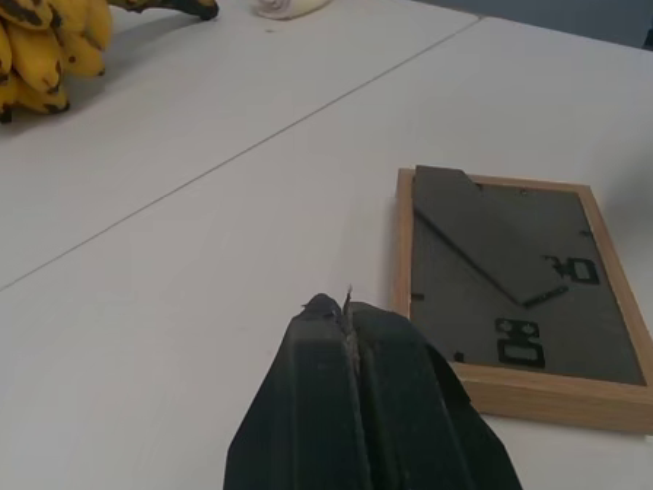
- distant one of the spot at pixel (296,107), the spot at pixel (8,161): spot at pixel (296,107)
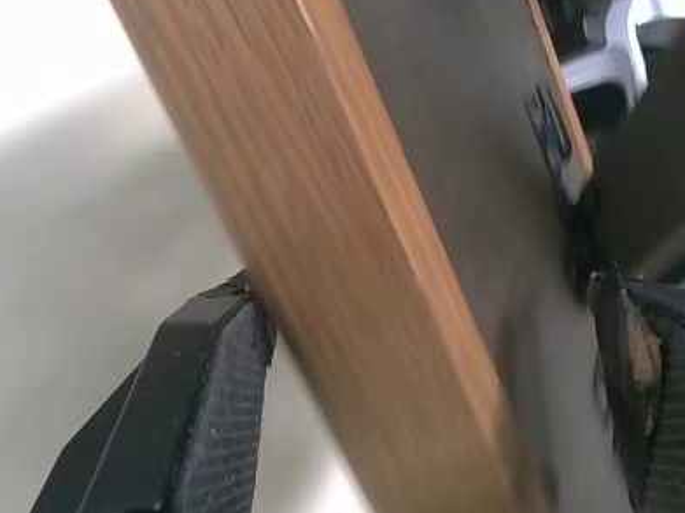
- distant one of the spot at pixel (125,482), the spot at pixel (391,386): spot at pixel (391,386)
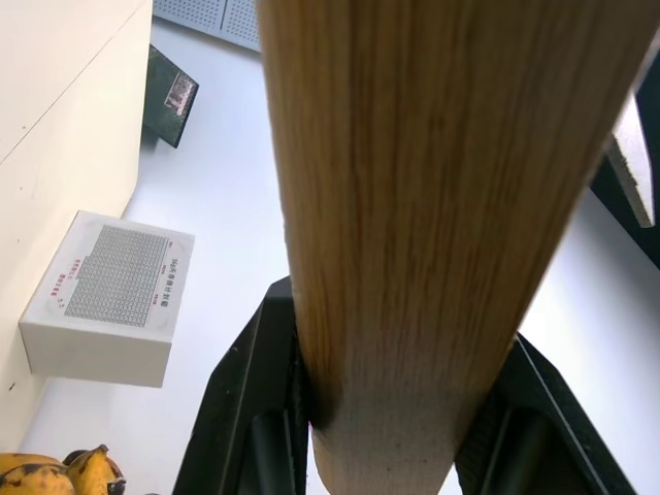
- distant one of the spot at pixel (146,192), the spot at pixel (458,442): spot at pixel (146,192)
